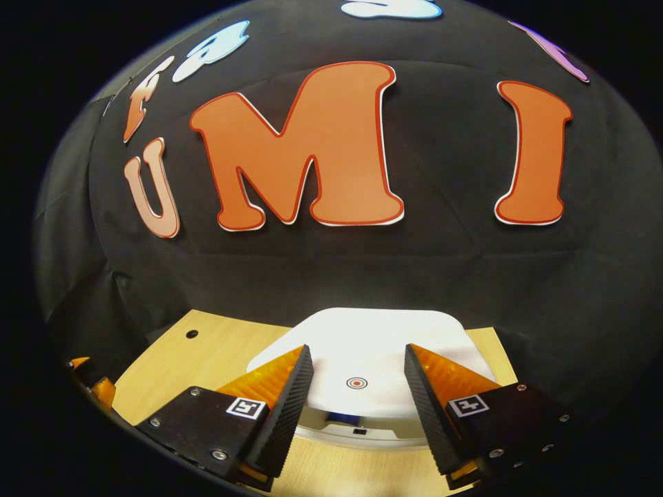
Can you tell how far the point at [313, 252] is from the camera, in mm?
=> 400 mm from the camera.
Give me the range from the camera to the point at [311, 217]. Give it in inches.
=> It's roughly 14.0 in from the lens.
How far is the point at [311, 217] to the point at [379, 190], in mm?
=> I get 120 mm.
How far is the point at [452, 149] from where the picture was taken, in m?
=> Depth: 0.243 m.
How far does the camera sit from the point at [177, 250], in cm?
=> Roughly 51.7 cm.
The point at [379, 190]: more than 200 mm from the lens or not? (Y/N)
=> Y
